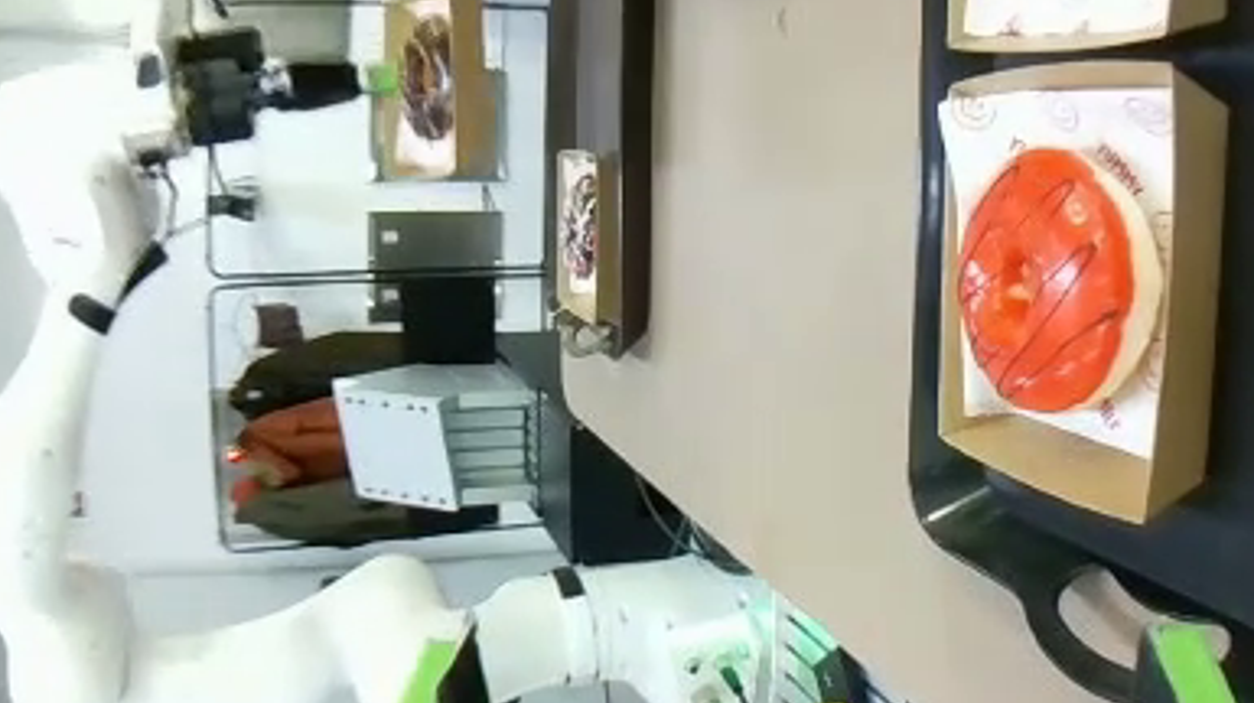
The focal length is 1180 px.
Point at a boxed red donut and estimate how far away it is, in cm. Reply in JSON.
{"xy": [1083, 248], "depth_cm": 38.9}
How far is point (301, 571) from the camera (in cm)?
430.4
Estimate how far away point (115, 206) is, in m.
0.798
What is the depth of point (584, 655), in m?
1.091
